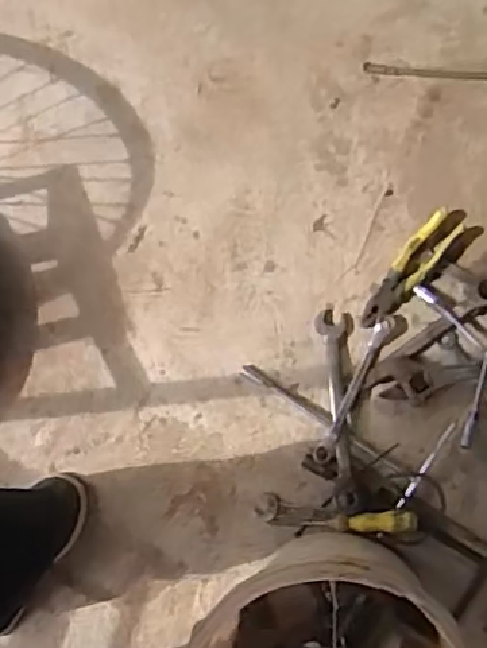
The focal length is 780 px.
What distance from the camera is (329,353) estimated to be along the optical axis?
1.082m

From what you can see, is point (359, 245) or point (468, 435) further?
point (359, 245)

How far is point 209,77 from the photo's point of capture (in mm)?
1191

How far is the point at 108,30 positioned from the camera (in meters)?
1.209

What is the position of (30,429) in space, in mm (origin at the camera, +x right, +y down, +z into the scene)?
(-303, 152, 1126)

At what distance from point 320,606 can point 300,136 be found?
664 mm

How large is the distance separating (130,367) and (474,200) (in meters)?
0.545

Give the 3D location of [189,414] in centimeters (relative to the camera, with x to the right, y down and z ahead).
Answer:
(-7.5, 12.8, 109.6)

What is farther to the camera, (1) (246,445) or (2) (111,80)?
(2) (111,80)

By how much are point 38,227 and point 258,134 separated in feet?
1.121

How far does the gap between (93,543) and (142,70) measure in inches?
27.18

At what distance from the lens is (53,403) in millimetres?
1127

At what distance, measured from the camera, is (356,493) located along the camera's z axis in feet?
3.398

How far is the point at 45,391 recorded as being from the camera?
1.127 meters

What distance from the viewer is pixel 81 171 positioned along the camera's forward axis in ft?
3.804

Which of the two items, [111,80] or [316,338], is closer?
[316,338]

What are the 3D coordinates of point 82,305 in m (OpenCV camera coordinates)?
(-0.225, -0.024, 1.127)

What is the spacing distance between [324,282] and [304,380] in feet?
0.472

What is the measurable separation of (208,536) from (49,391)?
307 mm

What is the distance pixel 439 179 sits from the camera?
3.728 feet

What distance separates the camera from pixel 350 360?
1.076 metres
